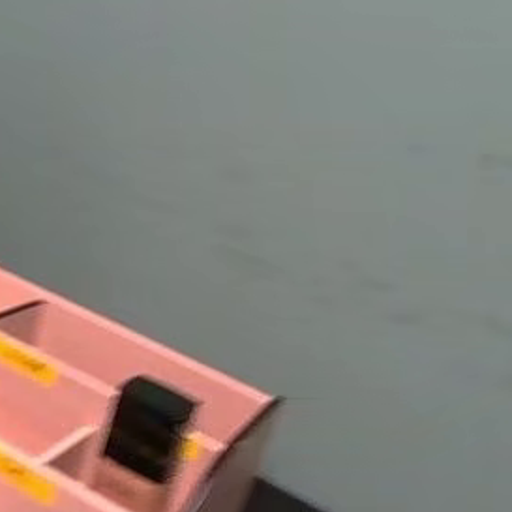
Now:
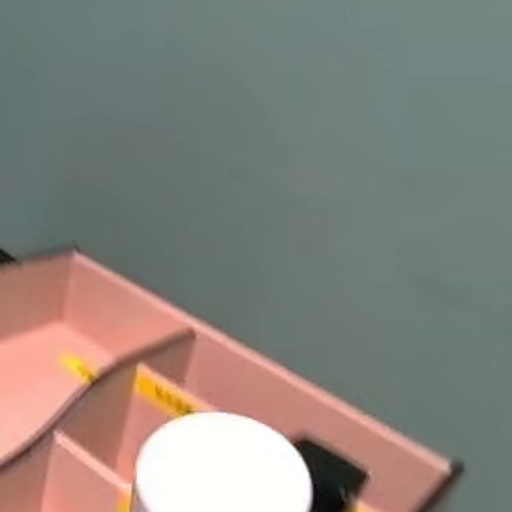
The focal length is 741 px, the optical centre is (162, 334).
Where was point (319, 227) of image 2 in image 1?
[156, 211]
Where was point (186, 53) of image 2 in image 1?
[26, 51]
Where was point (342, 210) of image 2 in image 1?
[175, 194]
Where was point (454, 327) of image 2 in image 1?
[277, 294]
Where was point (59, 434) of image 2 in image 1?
out of view
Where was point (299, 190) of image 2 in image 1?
[136, 177]
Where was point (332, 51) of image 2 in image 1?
[160, 49]
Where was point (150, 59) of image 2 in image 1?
out of view
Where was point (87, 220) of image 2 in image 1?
out of view
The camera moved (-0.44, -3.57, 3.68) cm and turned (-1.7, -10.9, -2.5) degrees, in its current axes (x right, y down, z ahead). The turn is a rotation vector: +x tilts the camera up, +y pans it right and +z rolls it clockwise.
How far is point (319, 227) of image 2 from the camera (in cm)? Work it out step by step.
Match in image 1: (156, 211)
Lens distortion: small
Corrected for the turn = (156, 211) rotated by (1.7, 10.9, 2.5) degrees = (305, 189)
Parallax in y = 189 - 227 = -38 px
Pixels from centre = 189 - 334 = -145 px
Depth = (focal length * move down - pixels from centre * move ahead) / parallax = (741 * (-3.57) - (-145) * 3.68) / (-38) = (-2645.37 - (-533.6)) / (-38) = -2111.77 / (-38) = 55.6 cm
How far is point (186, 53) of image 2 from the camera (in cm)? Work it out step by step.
Match in image 1: (26, 51)
Lens distortion: small
Corrected for the turn = (26, 51) rotated by (1.7, 10.9, 2.5) degrees = (181, 27)
Parallax in y = 27 - 53 = -26 px
Pixels from centre = 27 - 334 = -307 px
Depth = (focal length * move down - pixels from centre * move ahead) / parallax = (741 * (-3.57) - (-307) * 3.68) / (-26) = (-2645.37 - (-1129.76)) / (-26) = -1515.61 / (-26) = 58.3 cm
